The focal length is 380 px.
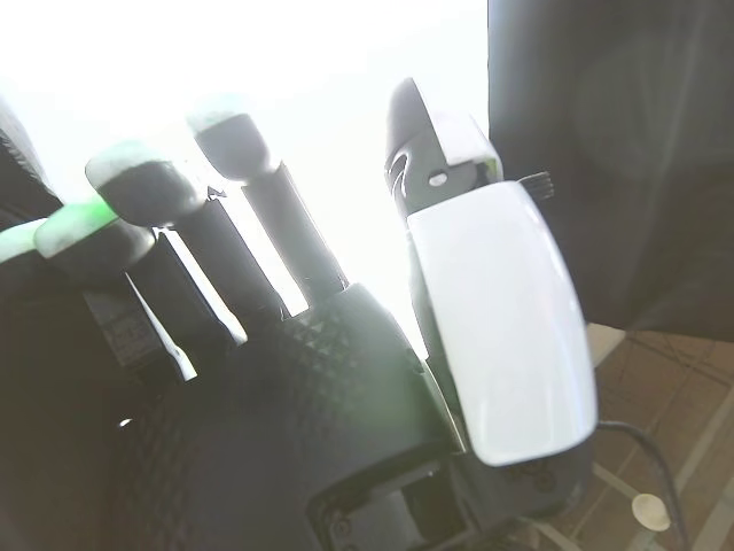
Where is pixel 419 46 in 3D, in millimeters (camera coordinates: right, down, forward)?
(45, -319, 452)

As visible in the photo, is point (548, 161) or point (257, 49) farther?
point (548, 161)

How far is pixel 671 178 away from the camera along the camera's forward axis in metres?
0.667

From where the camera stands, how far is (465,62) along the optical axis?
0.496m

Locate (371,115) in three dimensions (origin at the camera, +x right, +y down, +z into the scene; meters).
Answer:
(-0.014, -0.240, 0.467)

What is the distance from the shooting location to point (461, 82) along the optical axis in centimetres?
51.0

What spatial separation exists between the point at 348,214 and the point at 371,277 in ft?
0.380

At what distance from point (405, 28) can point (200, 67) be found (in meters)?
0.237

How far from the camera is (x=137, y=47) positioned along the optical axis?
0.312 meters

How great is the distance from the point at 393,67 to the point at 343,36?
0.075 m

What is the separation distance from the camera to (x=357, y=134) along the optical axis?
472mm

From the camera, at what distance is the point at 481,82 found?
1.721ft

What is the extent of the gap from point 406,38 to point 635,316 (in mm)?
821

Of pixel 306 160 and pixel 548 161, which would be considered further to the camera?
pixel 548 161

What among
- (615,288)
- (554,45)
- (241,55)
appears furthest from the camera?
(615,288)

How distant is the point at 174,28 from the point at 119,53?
5.1 cm

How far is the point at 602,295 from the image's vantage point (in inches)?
35.03

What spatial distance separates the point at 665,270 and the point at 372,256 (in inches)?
25.89

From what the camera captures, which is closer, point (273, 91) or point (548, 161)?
point (273, 91)

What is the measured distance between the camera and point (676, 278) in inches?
31.10

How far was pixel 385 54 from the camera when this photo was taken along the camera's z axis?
43.5 cm

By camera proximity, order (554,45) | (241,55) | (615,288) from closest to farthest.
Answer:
(241,55) < (554,45) < (615,288)

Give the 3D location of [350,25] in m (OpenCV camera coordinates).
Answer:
(-0.034, -0.303, 0.397)
